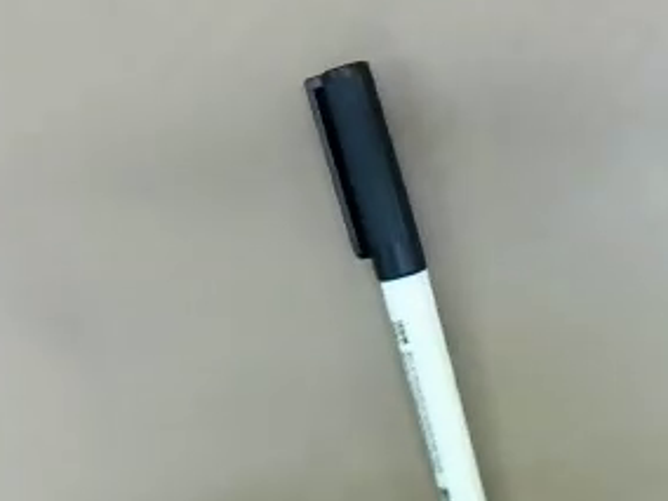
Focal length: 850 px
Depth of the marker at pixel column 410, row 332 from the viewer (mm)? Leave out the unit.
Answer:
199
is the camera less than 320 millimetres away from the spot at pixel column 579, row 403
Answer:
yes
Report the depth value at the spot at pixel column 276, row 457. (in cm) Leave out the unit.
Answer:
21.4
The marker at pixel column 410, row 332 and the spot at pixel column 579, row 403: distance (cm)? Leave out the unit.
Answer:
4.6
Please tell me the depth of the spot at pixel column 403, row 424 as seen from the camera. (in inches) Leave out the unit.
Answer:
8.2
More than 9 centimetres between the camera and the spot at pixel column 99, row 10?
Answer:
yes
